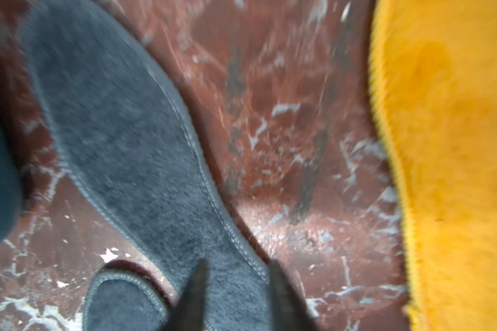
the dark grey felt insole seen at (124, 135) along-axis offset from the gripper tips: 4 cm
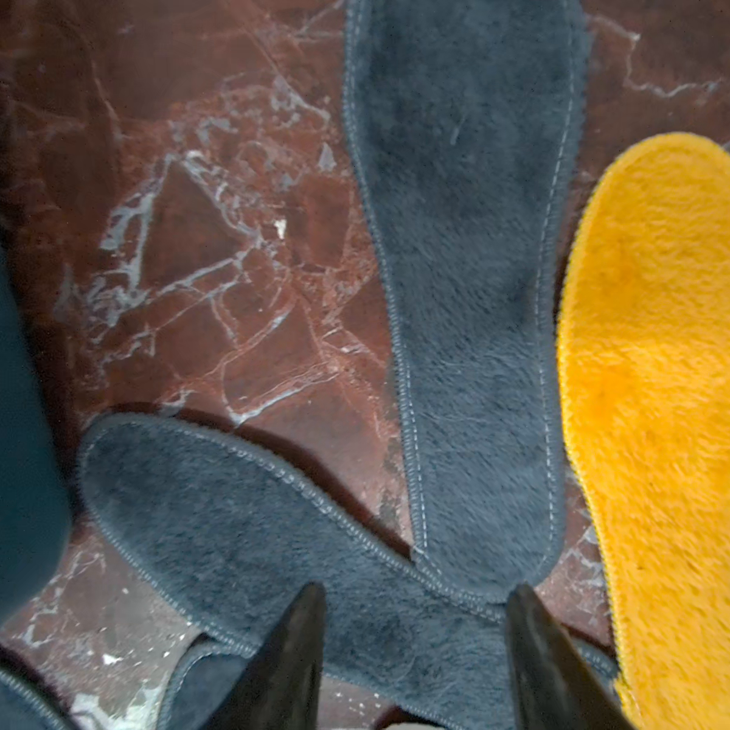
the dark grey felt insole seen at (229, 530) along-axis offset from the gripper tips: 6 cm
